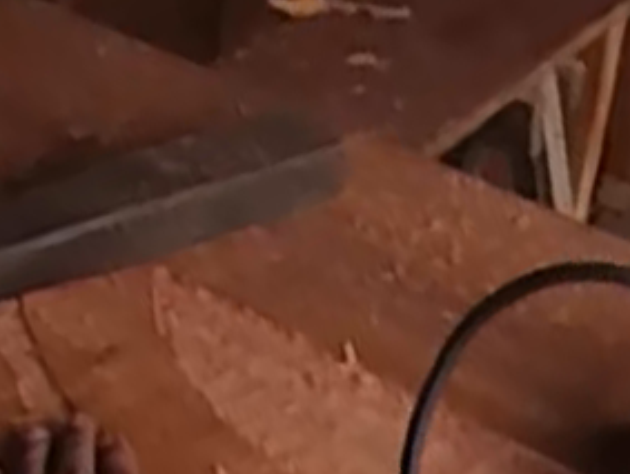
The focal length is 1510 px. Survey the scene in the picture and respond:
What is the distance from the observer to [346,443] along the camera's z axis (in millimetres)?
735

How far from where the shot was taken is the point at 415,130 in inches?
40.75

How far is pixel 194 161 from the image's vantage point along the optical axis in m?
0.888

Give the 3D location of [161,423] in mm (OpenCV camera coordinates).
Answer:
(-76, 92, 740)

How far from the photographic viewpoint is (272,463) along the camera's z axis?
0.717 metres

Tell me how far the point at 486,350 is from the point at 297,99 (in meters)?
0.293

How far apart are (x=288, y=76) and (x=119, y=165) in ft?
0.729

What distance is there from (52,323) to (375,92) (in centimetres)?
35.1

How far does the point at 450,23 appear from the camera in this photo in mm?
1130

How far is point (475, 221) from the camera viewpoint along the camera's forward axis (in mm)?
886

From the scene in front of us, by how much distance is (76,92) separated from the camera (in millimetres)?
1008

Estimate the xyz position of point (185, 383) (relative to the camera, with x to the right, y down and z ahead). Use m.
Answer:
(-0.066, 0.075, 0.767)

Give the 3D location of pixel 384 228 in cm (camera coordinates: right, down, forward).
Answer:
(4.0, -0.5, 87.4)

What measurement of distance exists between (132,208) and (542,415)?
0.839 ft

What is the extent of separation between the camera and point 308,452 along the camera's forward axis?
72.6cm

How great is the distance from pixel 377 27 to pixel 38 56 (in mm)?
257

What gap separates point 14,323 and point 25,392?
0.060 metres

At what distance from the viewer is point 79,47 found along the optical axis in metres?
1.045
